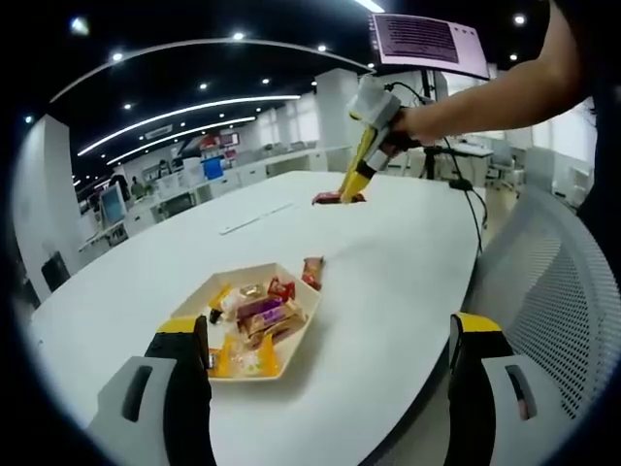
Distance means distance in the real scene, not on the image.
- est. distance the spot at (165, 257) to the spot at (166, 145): 6.685 meters.
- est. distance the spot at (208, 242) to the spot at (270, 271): 0.318 meters.
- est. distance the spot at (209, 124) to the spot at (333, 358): 7.023 meters.
